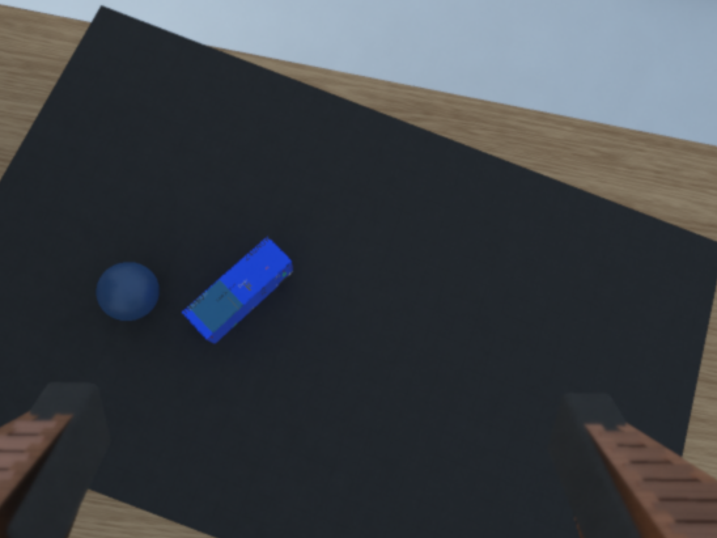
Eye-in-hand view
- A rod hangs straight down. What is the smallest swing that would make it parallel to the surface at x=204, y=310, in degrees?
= 90
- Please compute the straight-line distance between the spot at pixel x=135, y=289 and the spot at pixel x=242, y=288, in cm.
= 6.9
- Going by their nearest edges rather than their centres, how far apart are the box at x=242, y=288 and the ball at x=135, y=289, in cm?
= 2.3
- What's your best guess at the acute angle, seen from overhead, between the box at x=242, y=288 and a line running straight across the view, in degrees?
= 45
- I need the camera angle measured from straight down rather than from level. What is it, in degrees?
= 13
